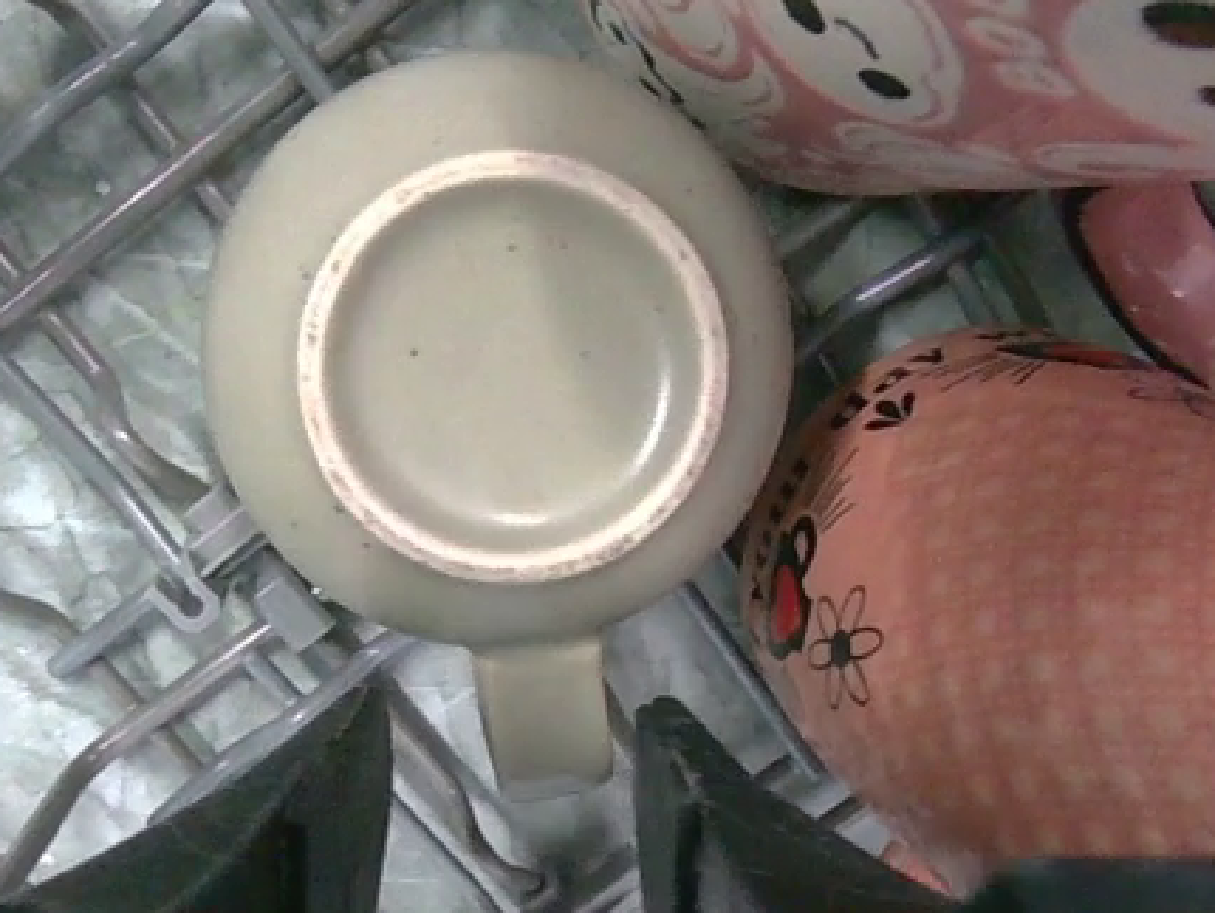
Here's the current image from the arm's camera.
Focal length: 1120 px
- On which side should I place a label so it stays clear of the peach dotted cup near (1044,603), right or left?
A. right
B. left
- B
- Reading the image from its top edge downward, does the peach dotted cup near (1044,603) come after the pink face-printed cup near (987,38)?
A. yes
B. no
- A
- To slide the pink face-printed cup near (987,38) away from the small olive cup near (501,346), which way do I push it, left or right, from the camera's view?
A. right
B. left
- A
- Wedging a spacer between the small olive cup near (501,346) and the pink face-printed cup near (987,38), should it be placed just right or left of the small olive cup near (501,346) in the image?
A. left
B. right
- B
